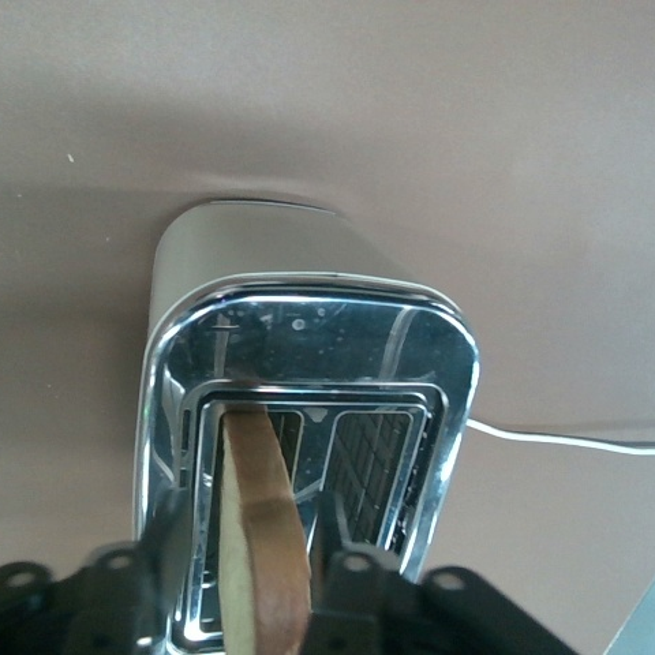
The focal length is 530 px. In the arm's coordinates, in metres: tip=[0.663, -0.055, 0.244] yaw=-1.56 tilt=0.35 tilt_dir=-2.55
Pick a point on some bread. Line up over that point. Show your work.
Bread: pixel (259, 532)
Spot straight below the gripper: (233, 418)
Gap right in the image ≈ 0.002 m
Gap up in the image ≈ -0.014 m
Image right, in the arm's axes = (cos(yaw), sin(yaw)) = (cos(-1.56), sin(-1.56)) = (0.011, -1.000)
Image up, in the arm's axes = (-sin(yaw), cos(yaw)) = (1.000, 0.011)
Move = gap right × image right + gap up × image up = 0.002 × (0.011, -1.000) + (-0.014) × (1.000, 0.011) = (-0.014, -0.002) m
Goal = tip + move = (0.663, -0.055) + (-0.014, -0.002) = (0.649, -0.057) m
Length of the move = √((-0.014)² + (-0.002)²) = 0.014 m
Lined up already (within 0.02 m)? 0.014 < 0.02, so yes
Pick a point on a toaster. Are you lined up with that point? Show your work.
Toaster: pixel (300, 355)
Spot straight below the gripper: (233, 418)
Gap right in the image ≈ 0.029 m
Gap up in the image ≈ 0.024 m
Image right, in the arm's axes = (cos(yaw), sin(yaw)) = (cos(-1.56), sin(-1.56)) = (0.011, -1.000)
Image up, in the arm's axes = (-sin(yaw), cos(yaw)) = (1.000, 0.011)
Move = gap right × image right + gap up × image up = 0.029 × (0.011, -1.000) + 0.024 × (1.000, 0.011) = (0.024, -0.029) m
Goal = tip + move = (0.663, -0.055) + (0.024, -0.029) = (0.687, -0.084) m
Length of the move = √(0.024² + (-0.029)²) = 0.038 m
Lined up (within 0.02 m)? 0.038 ≥ 0.02, so no
